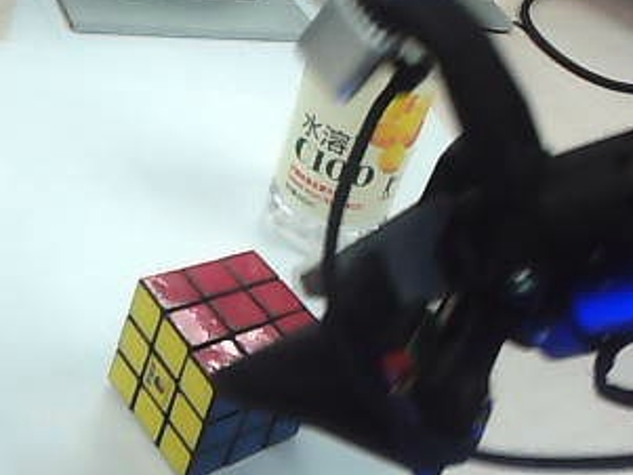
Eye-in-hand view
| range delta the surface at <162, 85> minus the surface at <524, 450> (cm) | 15.3 |
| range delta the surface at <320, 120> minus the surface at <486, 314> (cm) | 17.5 |
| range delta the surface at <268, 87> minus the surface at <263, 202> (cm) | 10.1 |
